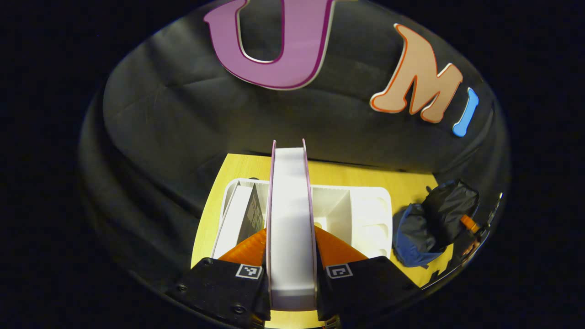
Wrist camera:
The Euclidean distance from the surface at 385,214 to the white plastic bookshelf near 365,215 measures 0.056 m.
Between the surface at 315,200 and the white plastic bookshelf near 365,215, the greater distance from the camera belongs to the surface at 315,200.
A straight line from the surface at 297,112 to the surface at 298,236 would be 0.316 m long.
Seen from the camera, the surface at 318,187 lies at a depth of 0.298 m.
